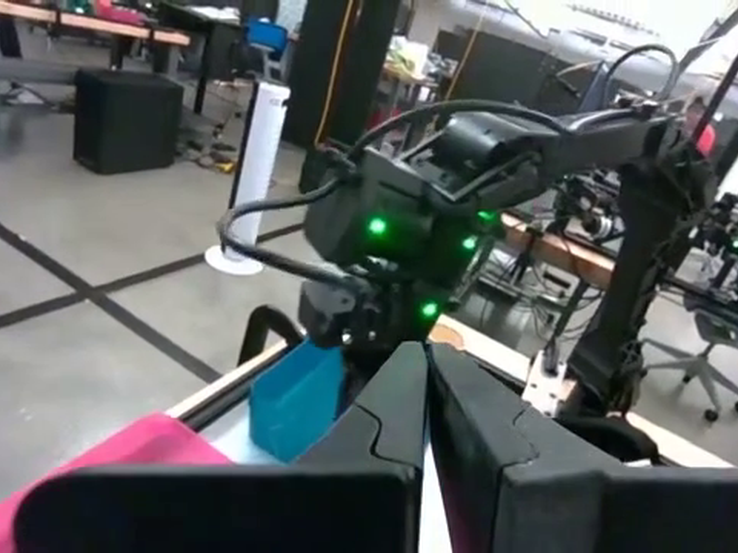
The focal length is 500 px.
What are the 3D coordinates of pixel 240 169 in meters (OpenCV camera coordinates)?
(-0.637, -0.531, 2.498)

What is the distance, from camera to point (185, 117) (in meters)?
4.591

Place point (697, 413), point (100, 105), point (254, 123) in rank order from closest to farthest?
1. point (254, 123)
2. point (697, 413)
3. point (100, 105)

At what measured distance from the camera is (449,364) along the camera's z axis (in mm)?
91

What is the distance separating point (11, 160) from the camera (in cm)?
304.7

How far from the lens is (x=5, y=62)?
9.990ft

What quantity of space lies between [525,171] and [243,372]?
0.412 meters

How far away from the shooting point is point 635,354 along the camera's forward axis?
60.9 cm

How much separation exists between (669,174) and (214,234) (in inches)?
109.39

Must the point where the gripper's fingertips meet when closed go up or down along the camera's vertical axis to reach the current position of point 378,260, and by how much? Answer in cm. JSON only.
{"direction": "up", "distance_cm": 3.1}

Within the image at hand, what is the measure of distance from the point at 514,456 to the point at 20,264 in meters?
2.591

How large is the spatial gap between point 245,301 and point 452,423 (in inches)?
94.71

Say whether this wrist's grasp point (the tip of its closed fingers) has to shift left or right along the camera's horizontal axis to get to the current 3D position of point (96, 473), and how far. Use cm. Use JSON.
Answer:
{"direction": "left", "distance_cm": 3.2}

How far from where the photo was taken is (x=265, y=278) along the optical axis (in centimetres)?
265.9

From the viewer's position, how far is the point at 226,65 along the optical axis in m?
4.862

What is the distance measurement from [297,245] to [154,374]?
150.6 centimetres

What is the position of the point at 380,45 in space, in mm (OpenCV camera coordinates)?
(94, -1859, 4004)

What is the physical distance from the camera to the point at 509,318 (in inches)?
105.31

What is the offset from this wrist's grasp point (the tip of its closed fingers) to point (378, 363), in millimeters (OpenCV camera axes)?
(-5, 47, 274)

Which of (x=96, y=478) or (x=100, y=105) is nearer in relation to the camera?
(x=96, y=478)

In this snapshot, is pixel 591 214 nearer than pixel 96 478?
No

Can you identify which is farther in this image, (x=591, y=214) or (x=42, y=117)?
(x=42, y=117)

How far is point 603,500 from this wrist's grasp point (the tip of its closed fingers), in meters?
0.072

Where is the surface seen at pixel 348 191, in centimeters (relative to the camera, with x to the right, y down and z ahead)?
(-1.3, -5.5, 32.5)

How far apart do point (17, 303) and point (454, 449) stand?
2.304 metres

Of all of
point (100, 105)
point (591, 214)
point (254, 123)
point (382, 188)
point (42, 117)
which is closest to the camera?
point (382, 188)

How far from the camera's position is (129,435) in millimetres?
420
